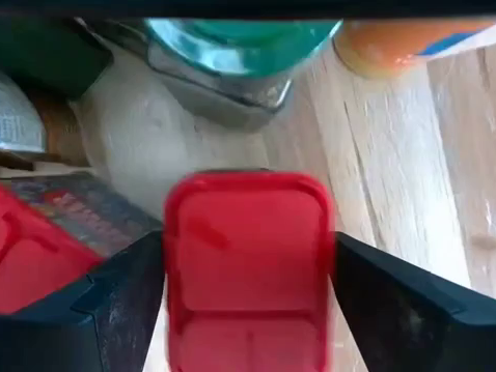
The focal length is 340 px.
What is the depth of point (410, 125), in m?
0.171
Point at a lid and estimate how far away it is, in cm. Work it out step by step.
Pixel: (248, 224)
Edges: (167, 272), (329, 272)
Span in the image = 329 - 167 = 162 px
True span ≈ 4.7 cm
Depth = focal length × true span / span in the image = 340 × 4.7 / 162 = 9.9 cm
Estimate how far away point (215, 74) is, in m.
0.068
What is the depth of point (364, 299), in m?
0.083
